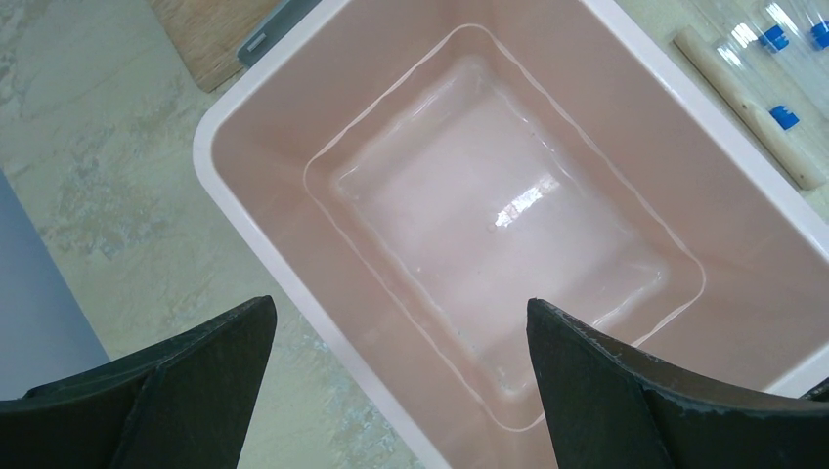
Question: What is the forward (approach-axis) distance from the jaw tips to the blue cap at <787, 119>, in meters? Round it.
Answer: 0.19 m in the pointing direction.

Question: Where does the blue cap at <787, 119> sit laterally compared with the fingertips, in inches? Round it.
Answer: About 11 in right.

